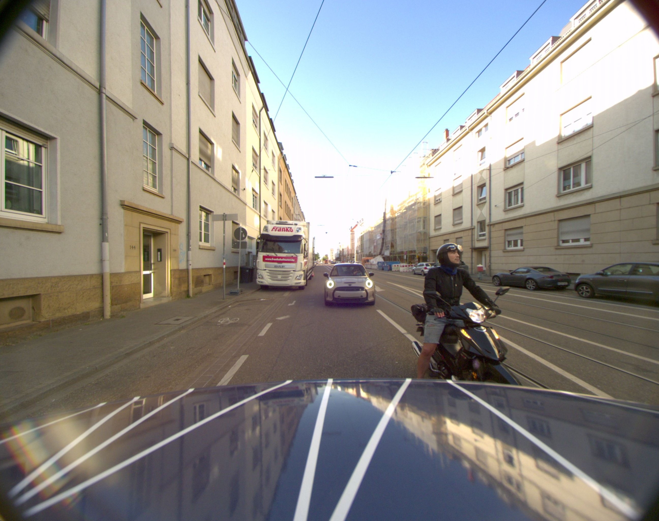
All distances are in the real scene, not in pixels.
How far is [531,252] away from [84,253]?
882 inches

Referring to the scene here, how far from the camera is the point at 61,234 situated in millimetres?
4709

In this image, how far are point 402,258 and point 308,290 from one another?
31.8 m

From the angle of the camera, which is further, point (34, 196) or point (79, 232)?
point (79, 232)

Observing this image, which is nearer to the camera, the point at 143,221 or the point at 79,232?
the point at 79,232

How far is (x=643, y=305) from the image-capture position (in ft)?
28.3

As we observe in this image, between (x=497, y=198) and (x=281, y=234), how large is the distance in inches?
728

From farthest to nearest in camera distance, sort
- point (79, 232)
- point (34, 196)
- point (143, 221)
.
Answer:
point (143, 221), point (79, 232), point (34, 196)

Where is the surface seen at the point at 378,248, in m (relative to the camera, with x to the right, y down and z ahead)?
(10.64, -3.23, 51.03)

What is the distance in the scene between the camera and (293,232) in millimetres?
11709

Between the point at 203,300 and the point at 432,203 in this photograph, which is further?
the point at 432,203

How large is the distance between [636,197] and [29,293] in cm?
2107

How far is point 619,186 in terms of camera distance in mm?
11411

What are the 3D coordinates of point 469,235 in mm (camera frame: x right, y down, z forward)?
(13728, -2761, 22859)

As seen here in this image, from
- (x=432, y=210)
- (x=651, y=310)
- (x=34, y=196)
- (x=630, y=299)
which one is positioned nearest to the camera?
(x=34, y=196)

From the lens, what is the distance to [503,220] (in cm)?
1877

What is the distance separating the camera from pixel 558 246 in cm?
1441

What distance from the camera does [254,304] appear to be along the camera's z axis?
8.98 m

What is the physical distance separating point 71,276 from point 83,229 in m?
1.07

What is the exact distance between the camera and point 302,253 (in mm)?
11569

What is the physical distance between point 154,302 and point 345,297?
20.8ft

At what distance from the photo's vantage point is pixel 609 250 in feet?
38.7

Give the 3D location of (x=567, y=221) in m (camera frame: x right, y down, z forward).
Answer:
(14.32, -2.49, 13.98)
